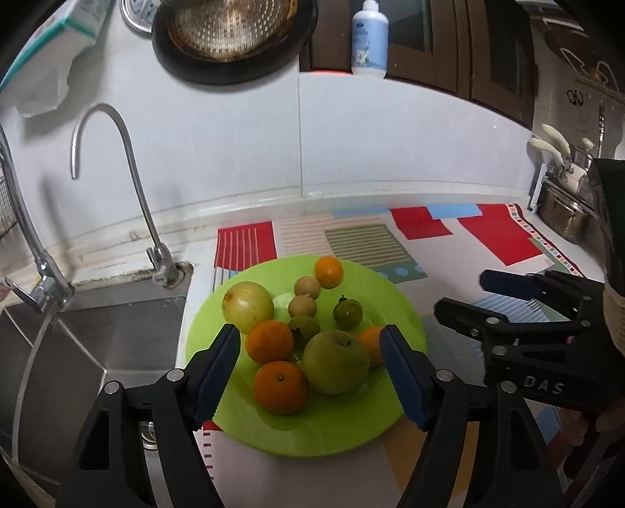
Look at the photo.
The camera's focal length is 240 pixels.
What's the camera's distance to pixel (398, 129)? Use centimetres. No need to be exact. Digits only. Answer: 35
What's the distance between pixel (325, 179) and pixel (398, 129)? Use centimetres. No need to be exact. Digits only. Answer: 16
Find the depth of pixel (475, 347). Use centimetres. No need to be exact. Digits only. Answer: 20
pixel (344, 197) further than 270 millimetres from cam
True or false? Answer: true
